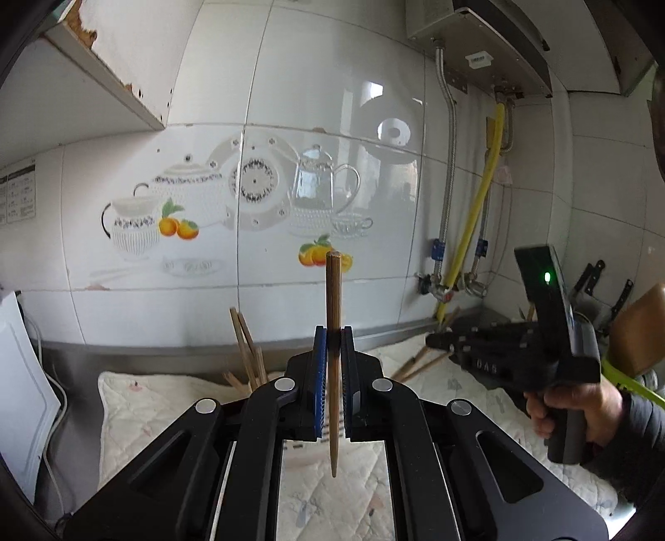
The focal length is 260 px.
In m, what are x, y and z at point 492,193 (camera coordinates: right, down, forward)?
(0.419, -0.202, 0.568)

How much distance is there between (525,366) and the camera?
13.4cm

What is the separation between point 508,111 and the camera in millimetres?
418

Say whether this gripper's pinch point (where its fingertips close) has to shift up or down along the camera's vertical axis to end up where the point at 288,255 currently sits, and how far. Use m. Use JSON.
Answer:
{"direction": "up", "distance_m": 0.057}

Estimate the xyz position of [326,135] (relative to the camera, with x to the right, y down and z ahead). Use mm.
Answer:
(-14, -216, 374)

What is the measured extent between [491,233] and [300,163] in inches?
21.31

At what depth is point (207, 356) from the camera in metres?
0.38

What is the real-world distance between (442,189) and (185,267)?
1.676ft

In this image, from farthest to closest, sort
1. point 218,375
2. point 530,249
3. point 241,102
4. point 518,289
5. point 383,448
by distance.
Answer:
point 518,289, point 218,375, point 383,448, point 241,102, point 530,249

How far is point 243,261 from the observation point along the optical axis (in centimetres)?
38.4

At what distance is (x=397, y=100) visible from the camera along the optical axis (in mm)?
399

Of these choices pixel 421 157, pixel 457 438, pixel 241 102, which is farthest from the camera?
pixel 421 157

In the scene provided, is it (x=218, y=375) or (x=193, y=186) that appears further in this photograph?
(x=218, y=375)

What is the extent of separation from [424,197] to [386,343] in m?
0.31

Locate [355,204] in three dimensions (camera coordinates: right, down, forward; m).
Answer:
(0.034, -0.110, 0.431)

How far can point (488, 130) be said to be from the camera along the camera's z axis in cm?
50.5

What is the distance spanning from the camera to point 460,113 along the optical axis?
46.2cm

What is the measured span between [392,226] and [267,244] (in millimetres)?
232

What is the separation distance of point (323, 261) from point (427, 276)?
245mm

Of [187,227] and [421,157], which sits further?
[421,157]

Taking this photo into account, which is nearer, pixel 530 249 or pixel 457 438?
pixel 457 438

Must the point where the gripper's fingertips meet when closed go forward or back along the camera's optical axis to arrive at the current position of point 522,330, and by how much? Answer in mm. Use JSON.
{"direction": "forward", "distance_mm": 61}

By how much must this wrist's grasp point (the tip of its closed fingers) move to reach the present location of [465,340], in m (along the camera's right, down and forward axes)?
(0.122, 0.032, 0.081)

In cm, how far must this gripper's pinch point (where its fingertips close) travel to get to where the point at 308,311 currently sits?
33.1

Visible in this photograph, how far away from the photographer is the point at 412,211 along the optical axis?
48.3 cm

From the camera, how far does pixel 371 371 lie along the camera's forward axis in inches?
3.57

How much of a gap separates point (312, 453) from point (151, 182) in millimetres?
462
